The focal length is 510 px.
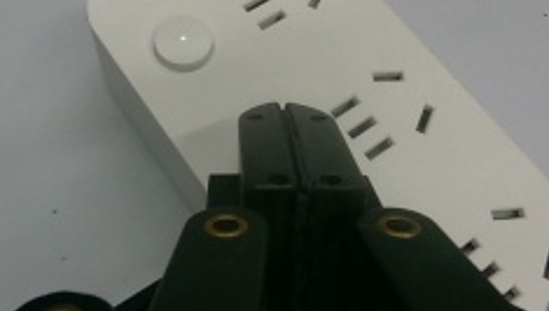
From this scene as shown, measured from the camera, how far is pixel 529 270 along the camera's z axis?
0.114 m

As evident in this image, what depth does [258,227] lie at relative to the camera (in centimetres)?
7.5

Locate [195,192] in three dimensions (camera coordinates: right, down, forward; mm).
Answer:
(-20, 9, 123)

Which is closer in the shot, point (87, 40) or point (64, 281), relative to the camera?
point (64, 281)

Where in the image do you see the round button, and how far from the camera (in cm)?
(183,40), 12.3 cm

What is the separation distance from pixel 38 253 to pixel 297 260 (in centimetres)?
8.3

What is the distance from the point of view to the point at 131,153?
14.5 cm

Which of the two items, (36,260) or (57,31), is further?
(57,31)

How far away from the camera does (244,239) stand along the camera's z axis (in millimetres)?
73

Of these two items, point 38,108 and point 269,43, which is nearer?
point 269,43

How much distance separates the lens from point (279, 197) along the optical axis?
81 millimetres

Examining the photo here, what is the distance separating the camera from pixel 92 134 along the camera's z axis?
145 millimetres

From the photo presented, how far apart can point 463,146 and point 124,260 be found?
9.1 centimetres

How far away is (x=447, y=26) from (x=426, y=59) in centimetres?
5.2

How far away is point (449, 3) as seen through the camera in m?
0.178

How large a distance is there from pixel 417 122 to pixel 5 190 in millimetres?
111

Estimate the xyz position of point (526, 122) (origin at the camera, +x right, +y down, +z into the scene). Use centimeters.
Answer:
(7.9, -1.0, 16.3)

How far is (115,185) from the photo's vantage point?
14.0 cm
